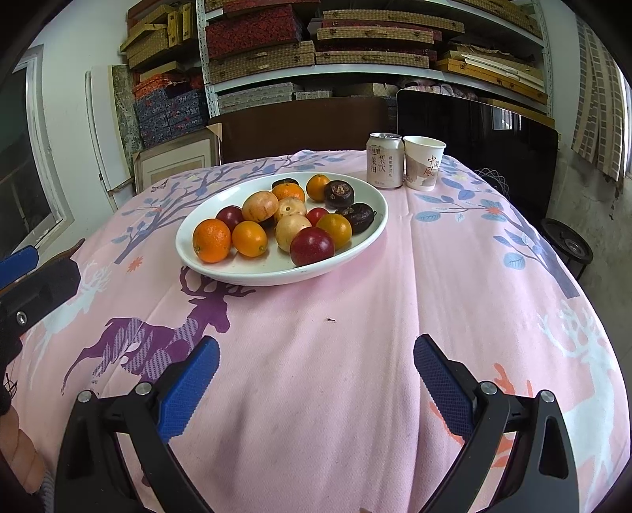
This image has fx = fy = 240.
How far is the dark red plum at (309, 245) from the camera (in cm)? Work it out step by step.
Real span ≈ 3.9 cm
Edge pixels: (289, 251), (331, 239)
Span in the image = √((331 − 289)² + (251 − 239)²) = 44 px
Distance = focal length × real span / span in the image = 240 × 3.9 / 44 = 21.3 cm
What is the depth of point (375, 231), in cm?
22.3
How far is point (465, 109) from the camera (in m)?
0.760
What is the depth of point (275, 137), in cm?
105.8
